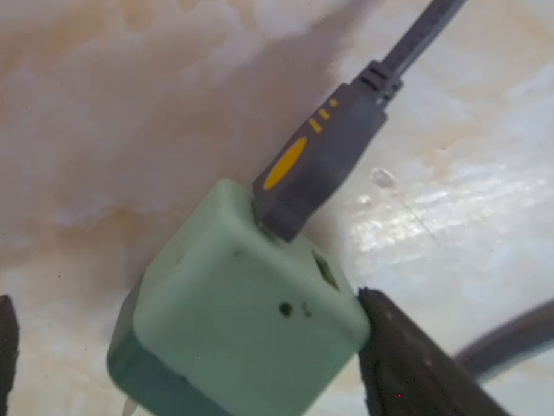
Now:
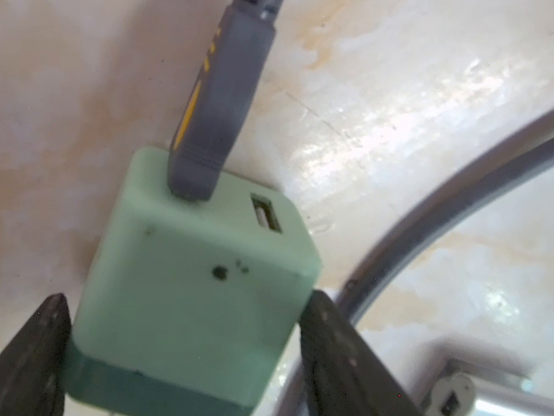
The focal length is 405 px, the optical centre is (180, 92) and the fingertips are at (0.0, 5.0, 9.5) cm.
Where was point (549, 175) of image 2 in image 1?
out of view
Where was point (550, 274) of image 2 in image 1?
out of view
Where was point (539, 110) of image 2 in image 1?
out of view
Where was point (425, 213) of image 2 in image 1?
[507, 335]
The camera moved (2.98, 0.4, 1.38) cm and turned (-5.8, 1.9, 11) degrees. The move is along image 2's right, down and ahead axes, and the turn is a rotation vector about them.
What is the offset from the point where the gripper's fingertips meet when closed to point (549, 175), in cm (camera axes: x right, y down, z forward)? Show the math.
Match in image 1: out of view, so can't triangulate
Estimated depth ≈ 9.6 cm
Right of the camera = (x - centre x) · depth / focal length = (549 - 180) · 9.6 / 405 = 8.7 cm
Down from the camera = (y - centre y) · depth / focal length = (175 - 92) · 9.6 / 405 = 2.0 cm
Offset = (right, down, depth) - fingertips = (8.7, 2.0, 9.6) - (0.0, 5.0, 9.5) = (8.7, -3.0, 0.1) cm
If I closed now, would that point be between the fingertips? no
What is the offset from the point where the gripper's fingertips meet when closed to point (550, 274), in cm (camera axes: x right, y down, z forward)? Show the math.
Match in image 1: out of view, so can't triangulate
Estimated depth ≈ 10.4 cm
Right of the camera ≈ 9.5 cm
Down from the camera ≈ 4.4 cm
Offset = (right, down, depth) - fingertips = (9.5, 4.4, 10.4) - (0.0, 5.0, 9.5) = (9.5, -0.6, 0.9) cm
If I closed now, would that point be between the fingertips? no
